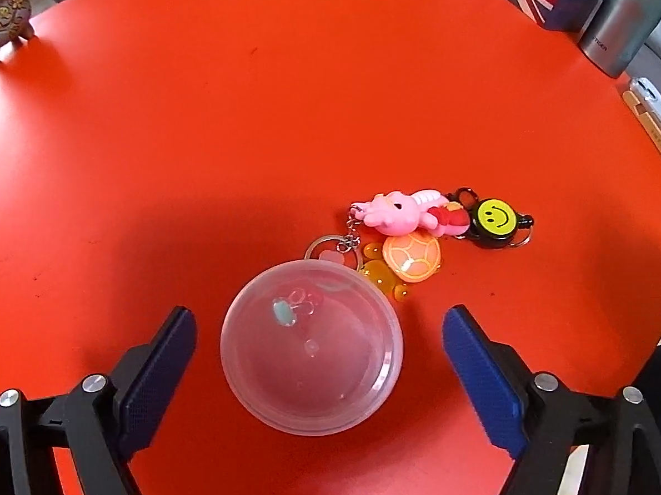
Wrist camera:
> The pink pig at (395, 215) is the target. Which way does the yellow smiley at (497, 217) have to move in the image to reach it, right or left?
left
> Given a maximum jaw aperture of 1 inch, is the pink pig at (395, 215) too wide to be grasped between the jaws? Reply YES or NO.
NO
